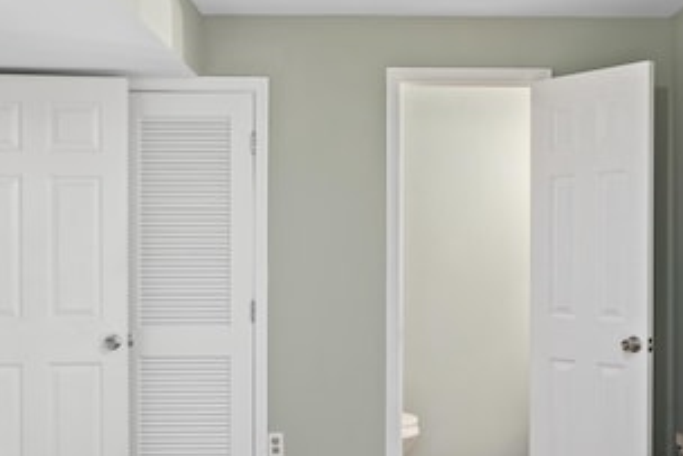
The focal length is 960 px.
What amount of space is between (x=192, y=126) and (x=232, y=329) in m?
0.93

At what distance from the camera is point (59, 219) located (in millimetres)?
4168

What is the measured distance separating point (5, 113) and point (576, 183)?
2.45 m

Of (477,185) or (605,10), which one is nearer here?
(605,10)

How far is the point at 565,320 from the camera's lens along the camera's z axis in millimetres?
4135

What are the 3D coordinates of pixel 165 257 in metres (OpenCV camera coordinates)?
(-0.79, 0.14, 4.37)

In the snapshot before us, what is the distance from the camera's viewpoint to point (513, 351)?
549 centimetres

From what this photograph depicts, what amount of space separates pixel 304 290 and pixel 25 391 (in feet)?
4.17

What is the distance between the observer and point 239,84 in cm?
438

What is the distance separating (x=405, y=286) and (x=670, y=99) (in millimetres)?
1890

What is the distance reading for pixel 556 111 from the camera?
420cm

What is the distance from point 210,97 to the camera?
4.38 m

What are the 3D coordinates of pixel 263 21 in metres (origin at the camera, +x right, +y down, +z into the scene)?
(-0.35, -0.93, 4.41)

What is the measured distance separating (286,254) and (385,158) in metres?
0.63

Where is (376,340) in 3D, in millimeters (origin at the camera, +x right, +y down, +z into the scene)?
(161, 513, 4325)

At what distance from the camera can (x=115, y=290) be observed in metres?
4.19

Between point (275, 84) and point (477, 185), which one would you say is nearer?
point (275, 84)

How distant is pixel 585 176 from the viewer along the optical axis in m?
4.05

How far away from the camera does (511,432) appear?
17.9 ft

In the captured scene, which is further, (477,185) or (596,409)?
(477,185)

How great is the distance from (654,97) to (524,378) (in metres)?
1.90
